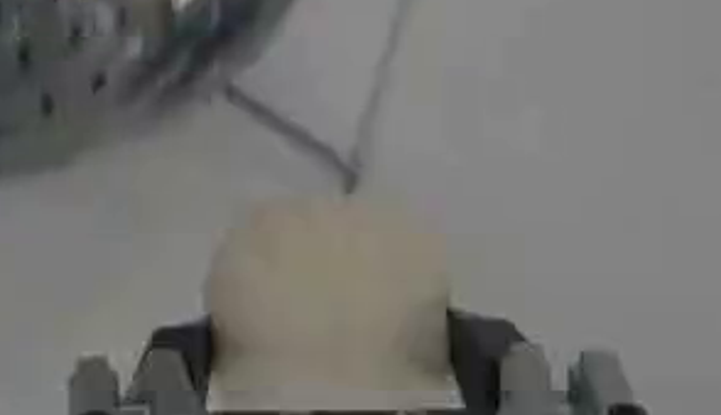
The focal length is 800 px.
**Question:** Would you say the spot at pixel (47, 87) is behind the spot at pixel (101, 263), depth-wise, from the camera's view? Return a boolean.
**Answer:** false

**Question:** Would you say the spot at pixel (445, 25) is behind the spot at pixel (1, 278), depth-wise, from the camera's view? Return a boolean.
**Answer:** true

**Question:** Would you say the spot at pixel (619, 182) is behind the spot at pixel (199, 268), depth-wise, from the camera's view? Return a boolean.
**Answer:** true

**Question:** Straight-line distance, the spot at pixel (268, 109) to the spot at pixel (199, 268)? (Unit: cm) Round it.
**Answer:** around 12 cm

